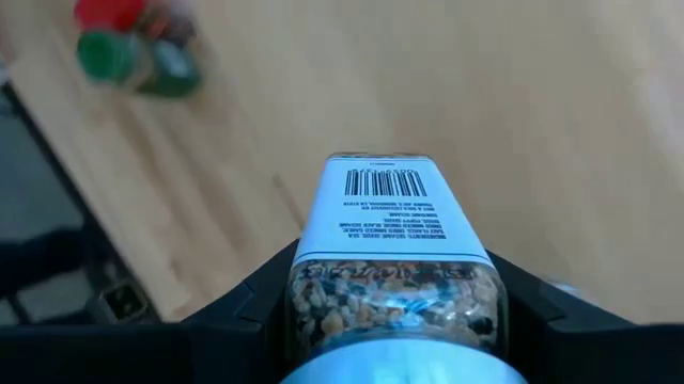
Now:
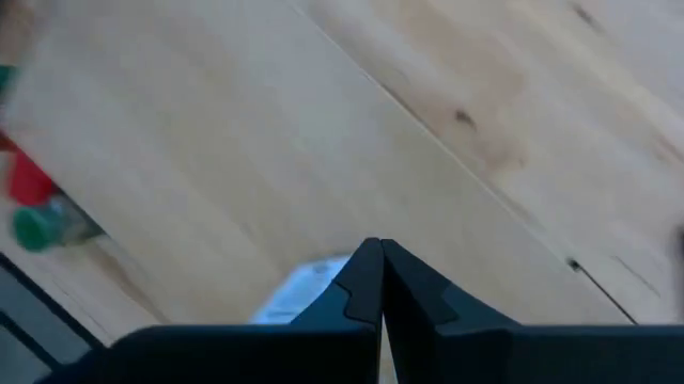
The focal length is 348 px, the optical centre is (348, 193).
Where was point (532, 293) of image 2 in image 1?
[648, 243]
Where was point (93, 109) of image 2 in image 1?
out of view
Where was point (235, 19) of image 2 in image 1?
out of view
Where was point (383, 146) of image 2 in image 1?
[556, 59]
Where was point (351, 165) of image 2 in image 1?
[515, 70]
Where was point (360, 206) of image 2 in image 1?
[509, 113]
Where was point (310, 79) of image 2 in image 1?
out of view
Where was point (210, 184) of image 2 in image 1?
[353, 49]
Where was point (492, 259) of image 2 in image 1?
[621, 199]
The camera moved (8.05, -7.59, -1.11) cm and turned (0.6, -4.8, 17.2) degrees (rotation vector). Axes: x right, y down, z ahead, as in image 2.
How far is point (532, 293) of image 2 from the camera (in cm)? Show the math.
In image 1: (648, 243)
Lens distortion: small
Without the rotation = (648, 243) rotated by (-0.6, 4.8, -17.2) degrees = (705, 148)
Parallax in x = 705 - 532 = 173 px
Pixels from centre = 705 - 348 = 357 px
Depth = (focal length * move right - pixels from centre * move ahead) / parallax = (348 * 8.05 - 357 * (-1.11)) / 173 = (2801.4 - (-396.27)) / 173 = 3197.67 / 173 = 18.5 cm
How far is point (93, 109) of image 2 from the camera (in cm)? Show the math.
In image 1: out of view, so can't triangulate
Depth ~ 22.4 cm
